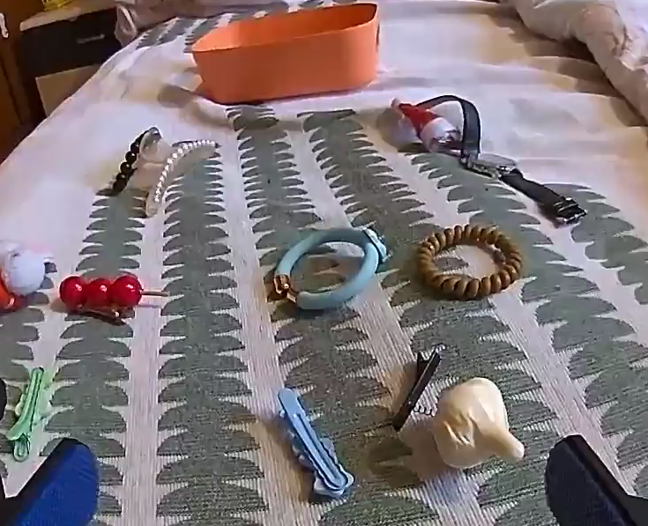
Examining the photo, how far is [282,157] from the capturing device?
0.458 metres

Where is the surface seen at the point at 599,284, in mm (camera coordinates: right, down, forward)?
(150, 10, 272)

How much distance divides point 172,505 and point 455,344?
0.146 metres

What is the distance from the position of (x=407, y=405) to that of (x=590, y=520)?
0.145 meters

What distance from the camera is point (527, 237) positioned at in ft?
1.007

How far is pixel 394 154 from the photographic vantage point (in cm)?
41.9

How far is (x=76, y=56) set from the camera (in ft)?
4.918

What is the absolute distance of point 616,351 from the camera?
9.19 inches

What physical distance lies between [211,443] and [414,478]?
0.302 ft

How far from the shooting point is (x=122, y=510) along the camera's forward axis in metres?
0.205

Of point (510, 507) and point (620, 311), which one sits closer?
point (510, 507)

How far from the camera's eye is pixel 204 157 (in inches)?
18.77

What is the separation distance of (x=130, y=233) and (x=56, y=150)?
20.9 cm

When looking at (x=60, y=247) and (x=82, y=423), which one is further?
(x=60, y=247)

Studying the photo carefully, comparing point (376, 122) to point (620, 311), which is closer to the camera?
point (620, 311)

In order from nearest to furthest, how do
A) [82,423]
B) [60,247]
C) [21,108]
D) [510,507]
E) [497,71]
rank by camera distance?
[510,507], [82,423], [60,247], [497,71], [21,108]

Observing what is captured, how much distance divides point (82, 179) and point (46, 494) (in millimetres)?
411

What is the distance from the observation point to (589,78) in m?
0.540

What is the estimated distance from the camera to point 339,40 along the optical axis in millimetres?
504

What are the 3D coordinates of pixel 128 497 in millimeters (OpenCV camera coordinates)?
(-85, 101, 211)

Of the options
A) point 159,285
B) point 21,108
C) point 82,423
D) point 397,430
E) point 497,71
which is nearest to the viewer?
point 397,430

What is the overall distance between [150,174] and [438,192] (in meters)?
0.230

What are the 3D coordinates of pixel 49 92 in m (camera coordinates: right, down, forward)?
(-0.898, -0.569, 1.579)
